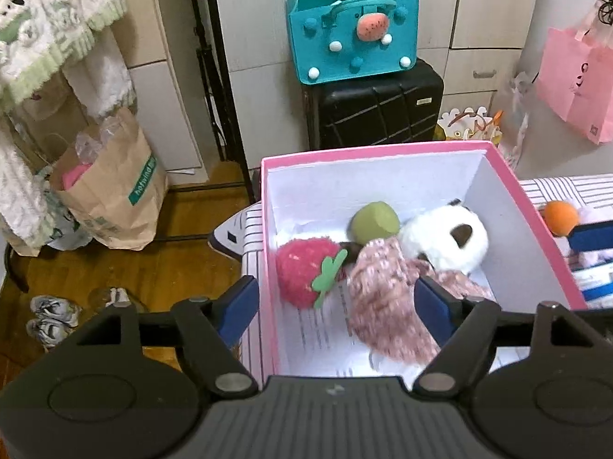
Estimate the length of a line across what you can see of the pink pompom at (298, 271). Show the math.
True size: about 5.9 cm
Opposite edges: (285, 300), (314, 238)
Size in pixels = sqrt((314 - 285)^2 + (300 - 238)^2) = 68 px
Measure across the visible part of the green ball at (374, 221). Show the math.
True size: about 4.4 cm
Opposite edges: (350, 229), (396, 215)
Size in pixels = sqrt((396 - 350)^2 + (229 - 215)^2) = 48 px
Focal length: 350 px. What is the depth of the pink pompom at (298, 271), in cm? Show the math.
Distance = focal length * true size / size in pixels = 350 * 5.9 / 68 = 30.4 cm
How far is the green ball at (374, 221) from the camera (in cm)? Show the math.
Distance = focal length * true size / size in pixels = 350 * 4.4 / 48 = 32.1 cm
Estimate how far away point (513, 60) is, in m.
1.094
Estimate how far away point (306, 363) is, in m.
0.264
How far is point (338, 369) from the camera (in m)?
0.261
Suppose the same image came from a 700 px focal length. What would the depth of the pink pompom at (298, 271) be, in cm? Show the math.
Distance = focal length * true size / size in pixels = 700 * 5.9 / 68 = 60.7 cm
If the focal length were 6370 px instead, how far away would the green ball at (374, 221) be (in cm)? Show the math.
Distance = focal length * true size / size in pixels = 6370 * 4.4 / 48 = 583.9 cm
